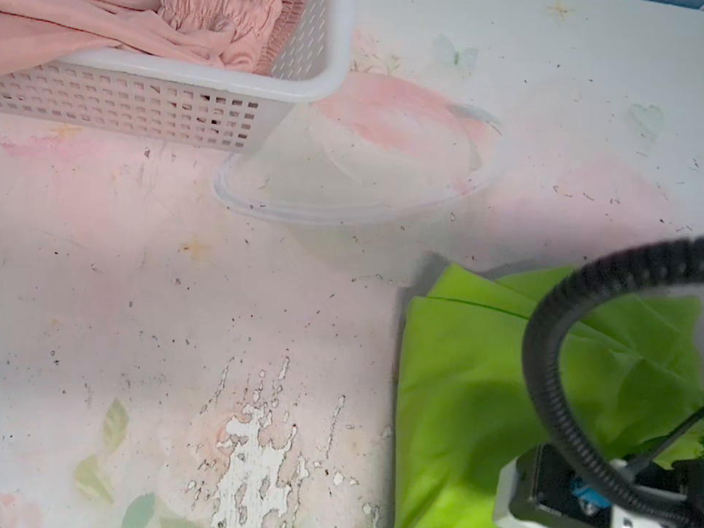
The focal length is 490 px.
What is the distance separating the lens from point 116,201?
34.0 centimetres

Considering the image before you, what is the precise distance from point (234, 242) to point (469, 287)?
169mm

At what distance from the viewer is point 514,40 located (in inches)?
22.45

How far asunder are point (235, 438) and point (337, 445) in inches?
2.77

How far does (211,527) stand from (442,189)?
0.316 meters

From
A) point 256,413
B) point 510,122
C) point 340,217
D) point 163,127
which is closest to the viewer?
point 256,413

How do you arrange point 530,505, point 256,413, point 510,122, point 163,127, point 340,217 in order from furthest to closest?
point 510,122
point 340,217
point 163,127
point 256,413
point 530,505

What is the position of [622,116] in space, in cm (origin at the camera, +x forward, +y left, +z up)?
(57.7, -24.2, 12.6)

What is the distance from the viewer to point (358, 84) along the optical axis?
0.474 meters

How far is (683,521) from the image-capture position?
221 mm

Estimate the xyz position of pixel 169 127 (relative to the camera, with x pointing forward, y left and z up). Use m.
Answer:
(0.346, 0.134, 0.093)

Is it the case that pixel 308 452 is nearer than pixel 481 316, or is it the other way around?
pixel 308 452

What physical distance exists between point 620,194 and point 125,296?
447 mm

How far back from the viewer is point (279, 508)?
0.983ft

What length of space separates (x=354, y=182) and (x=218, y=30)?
16.4cm

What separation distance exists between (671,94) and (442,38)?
0.795 feet

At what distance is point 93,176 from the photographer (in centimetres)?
34.2

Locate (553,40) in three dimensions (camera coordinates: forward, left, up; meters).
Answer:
(0.590, -0.185, 0.202)

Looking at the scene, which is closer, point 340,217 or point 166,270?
point 166,270

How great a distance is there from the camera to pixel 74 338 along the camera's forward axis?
0.950 ft

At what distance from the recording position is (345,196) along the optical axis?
1.373ft

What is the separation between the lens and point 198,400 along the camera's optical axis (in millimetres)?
306

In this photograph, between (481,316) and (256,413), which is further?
(481,316)
